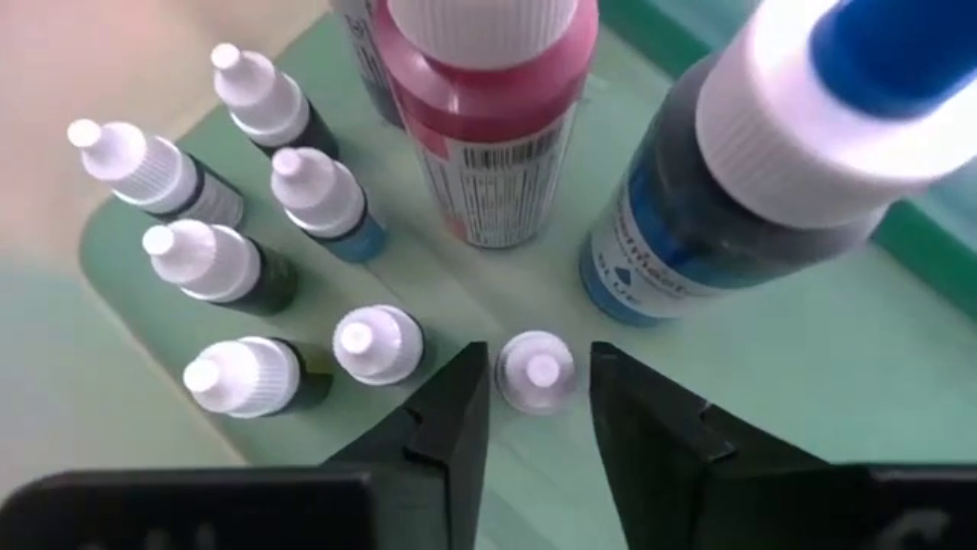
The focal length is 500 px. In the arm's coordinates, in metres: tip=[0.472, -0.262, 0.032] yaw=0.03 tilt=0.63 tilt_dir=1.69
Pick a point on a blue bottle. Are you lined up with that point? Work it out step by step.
Blue bottle: pixel (747, 168)
Going straight down, the gripper lands at: (544, 362)
Error right in the image ~ 0.023 m
Error up in the image ~ 0.017 m
Image right, in the arm's axes = (cos(yaw), sin(yaw)) = (cos(0.03), sin(0.03)) = (1.000, 0.030)
Image up, in the arm's axes = (-sin(yaw), cos(yaw)) = (-0.030, 1.000)
Move = error right * image right + error up * image up = 0.023 * (1.000, 0.030) + 0.017 * (-0.030, 1.000) = (0.022, 0.018) m
New position = tip + move = (0.472, -0.262) + (0.022, 0.018) = (0.494, -0.244) m
Length of the move = sqrt(0.022**2 + 0.018**2) = 0.028 m
Lined up (within 0.02 m)? 0.028 >= 0.02, so no
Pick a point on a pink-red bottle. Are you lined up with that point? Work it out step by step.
Pink-red bottle: pixel (487, 106)
Going straight down, the gripper lands at: (544, 362)
Error right in the image ~ -0.009 m
Error up in the image ~ 0.033 m
Image right, in the arm's axes = (cos(yaw), sin(yaw)) = (cos(0.03), sin(0.03)) = (1.000, 0.030)
Image up, in the arm's axes = (-sin(yaw), cos(yaw)) = (-0.030, 1.000)
Move = error right * image right + error up * image up = -0.009 * (1.000, 0.030) + 0.033 * (-0.030, 1.000) = (-0.010, 0.033) m
New position = tip + move = (0.472, -0.262) + (-0.010, 0.033) = (0.462, -0.229) m
Length of the move = sqrt((-0.010)**2 + 0.033**2) = 0.034 m
Lined up (within 0.02 m)? 0.034 >= 0.02, so no
